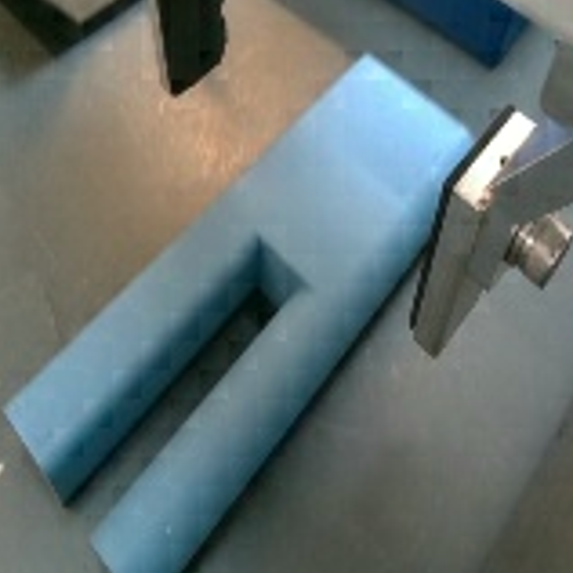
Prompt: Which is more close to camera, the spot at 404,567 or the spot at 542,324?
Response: The spot at 404,567, it seems.

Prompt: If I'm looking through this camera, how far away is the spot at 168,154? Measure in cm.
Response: I'd say 20.6 centimeters.

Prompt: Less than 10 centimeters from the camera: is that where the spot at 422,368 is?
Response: Nope.

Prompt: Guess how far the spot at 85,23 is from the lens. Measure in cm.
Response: Maybe 22.7 centimeters.

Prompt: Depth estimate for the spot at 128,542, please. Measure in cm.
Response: Somewhere near 12.6 centimeters.

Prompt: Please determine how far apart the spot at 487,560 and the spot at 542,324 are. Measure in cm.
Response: My estimate is 6.4 centimeters.

